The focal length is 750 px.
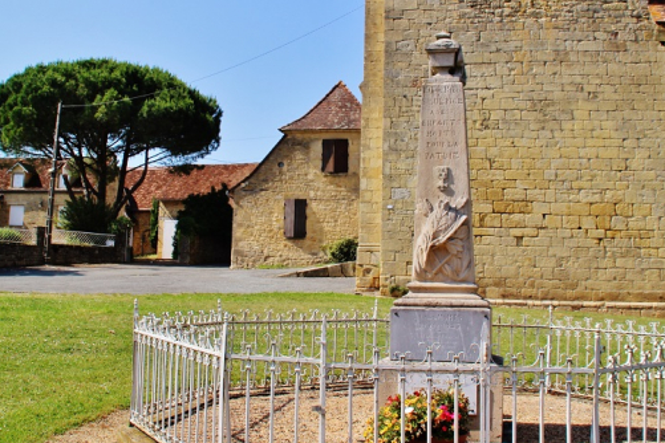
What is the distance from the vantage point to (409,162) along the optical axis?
14.8 meters

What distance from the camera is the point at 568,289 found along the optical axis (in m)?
14.4

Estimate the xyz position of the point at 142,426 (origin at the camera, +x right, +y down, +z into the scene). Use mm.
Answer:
(-1326, 1430, 5322)

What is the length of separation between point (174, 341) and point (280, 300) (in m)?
8.84

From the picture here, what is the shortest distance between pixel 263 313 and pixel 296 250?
15.3m

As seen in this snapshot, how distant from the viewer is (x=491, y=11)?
14.8 m

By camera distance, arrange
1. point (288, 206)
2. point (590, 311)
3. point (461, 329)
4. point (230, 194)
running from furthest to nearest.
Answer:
1. point (230, 194)
2. point (288, 206)
3. point (590, 311)
4. point (461, 329)

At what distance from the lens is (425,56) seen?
1462 cm

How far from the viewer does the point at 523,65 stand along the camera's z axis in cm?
1458

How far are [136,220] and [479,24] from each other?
94.6 ft

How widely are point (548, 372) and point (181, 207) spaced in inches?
1389

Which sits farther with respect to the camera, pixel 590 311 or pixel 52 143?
pixel 52 143

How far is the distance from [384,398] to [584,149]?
1015 centimetres

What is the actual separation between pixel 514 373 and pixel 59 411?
12.9 feet

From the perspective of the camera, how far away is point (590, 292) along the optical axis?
14312 mm

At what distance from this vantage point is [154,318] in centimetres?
528

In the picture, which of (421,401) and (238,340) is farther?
(238,340)

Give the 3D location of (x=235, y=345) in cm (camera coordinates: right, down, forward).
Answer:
(-114, 145, 888)

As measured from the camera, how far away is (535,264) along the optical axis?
14427 mm

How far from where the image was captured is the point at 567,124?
1444cm

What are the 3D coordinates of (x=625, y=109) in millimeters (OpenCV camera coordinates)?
(5677, -2170, 14301)

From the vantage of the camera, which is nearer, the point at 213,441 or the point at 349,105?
the point at 213,441

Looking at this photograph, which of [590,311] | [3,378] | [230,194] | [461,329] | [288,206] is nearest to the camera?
[461,329]
